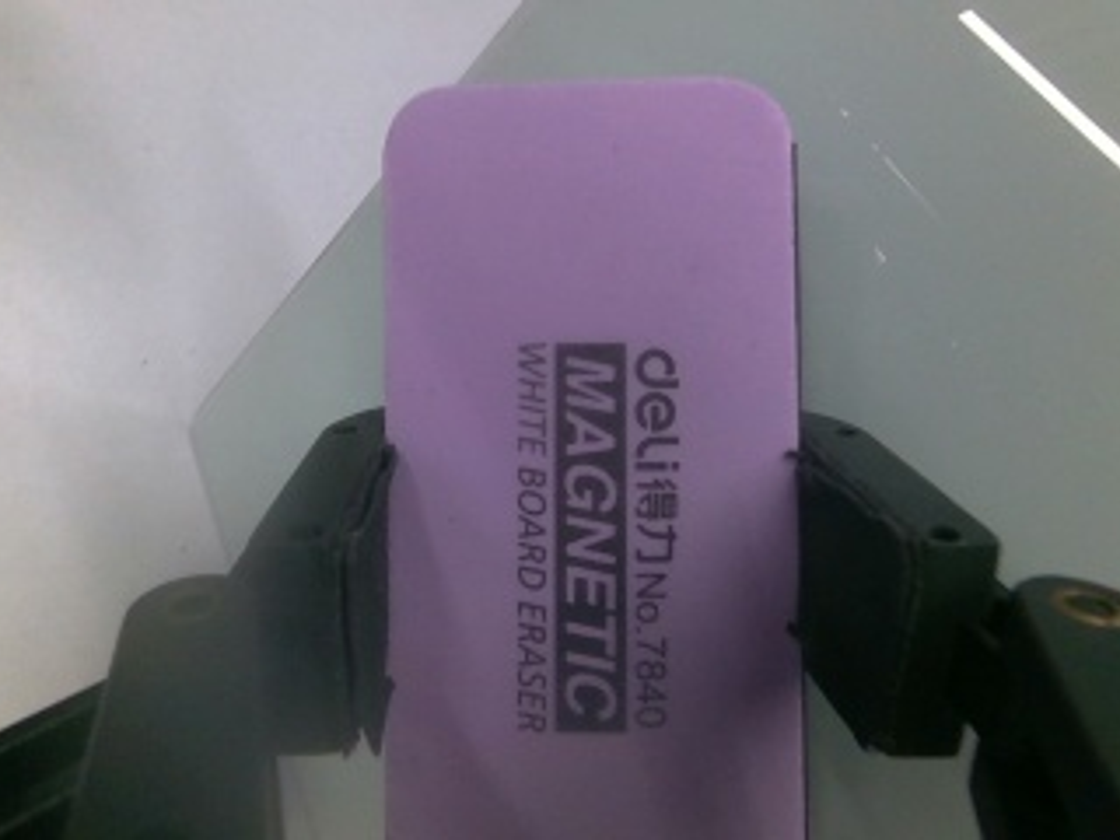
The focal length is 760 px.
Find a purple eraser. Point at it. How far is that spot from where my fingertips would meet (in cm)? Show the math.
Where the fingertips would meet: at (576, 463), depth ≈ 11.2 cm
Purple eraser: at (593, 229), depth ≈ 8.2 cm
Ahead = object depth - fingertip depth = 8.2 - 11.2 = -3.0 cm
Right of the fingertips ≈ -0.1 cm
Down from the fingertips ≈ -2.7 cm
Distance = sqrt(ahead^2 + right^2 + down^2) = sqrt((-3.0)^2 + (-0.1)^2 + (-2.7)^2) = 4.0 cm
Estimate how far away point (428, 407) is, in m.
0.08
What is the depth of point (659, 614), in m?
0.08
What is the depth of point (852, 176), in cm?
11.6
